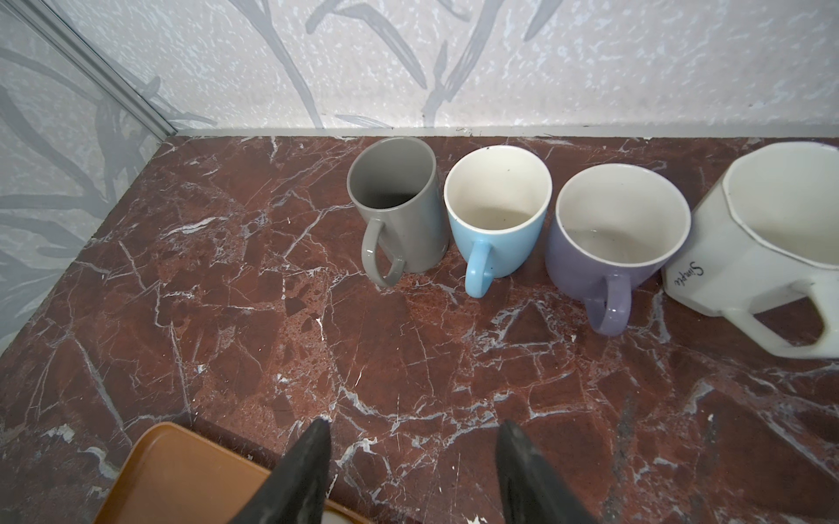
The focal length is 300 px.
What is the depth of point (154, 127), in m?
0.620
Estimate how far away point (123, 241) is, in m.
0.494
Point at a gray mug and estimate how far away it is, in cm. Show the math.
Position in the image: (391, 179)
Edge pixels: (384, 139), (411, 272)
Span in pixels = √((411 − 384)² + (272 − 139)²) = 136 px
True span ≈ 13.0 cm
Distance = focal length × true span ÷ span in pixels = 300 × 13.0 ÷ 136 = 28.7 cm
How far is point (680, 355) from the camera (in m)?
0.245
